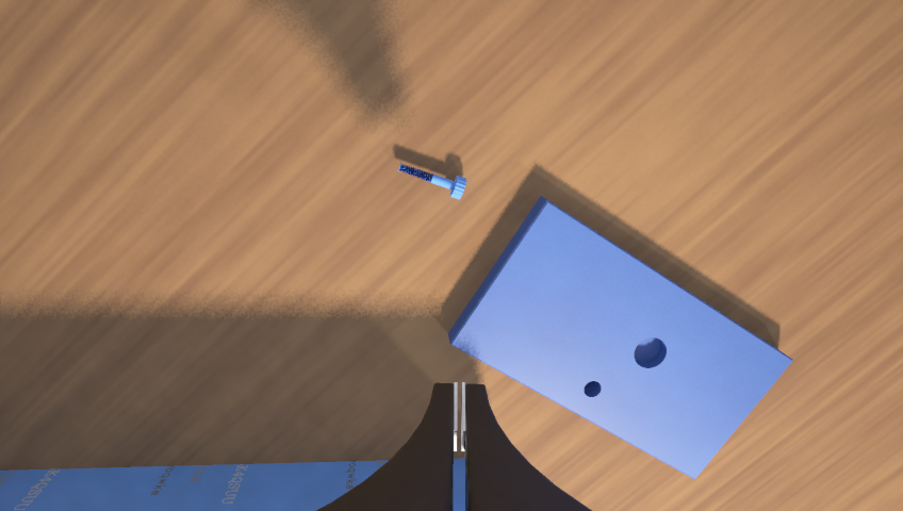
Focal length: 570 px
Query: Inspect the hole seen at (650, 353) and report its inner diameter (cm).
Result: About 1.2 centimetres
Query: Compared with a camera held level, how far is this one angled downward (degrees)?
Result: About 73°
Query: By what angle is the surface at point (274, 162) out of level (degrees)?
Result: About 0°
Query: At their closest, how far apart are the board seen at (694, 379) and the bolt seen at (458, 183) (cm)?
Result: About 2.3 centimetres
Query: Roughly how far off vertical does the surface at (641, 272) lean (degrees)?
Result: About 89°
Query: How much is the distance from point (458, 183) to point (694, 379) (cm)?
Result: About 11.1 centimetres
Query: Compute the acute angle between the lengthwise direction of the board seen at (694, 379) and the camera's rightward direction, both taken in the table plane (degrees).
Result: About 33°
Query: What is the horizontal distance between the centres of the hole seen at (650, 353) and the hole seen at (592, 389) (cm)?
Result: About 2.4 centimetres
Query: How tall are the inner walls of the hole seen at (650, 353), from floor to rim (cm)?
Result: About 0.6 centimetres
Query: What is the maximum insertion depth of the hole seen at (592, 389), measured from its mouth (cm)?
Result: About 0.7 centimetres
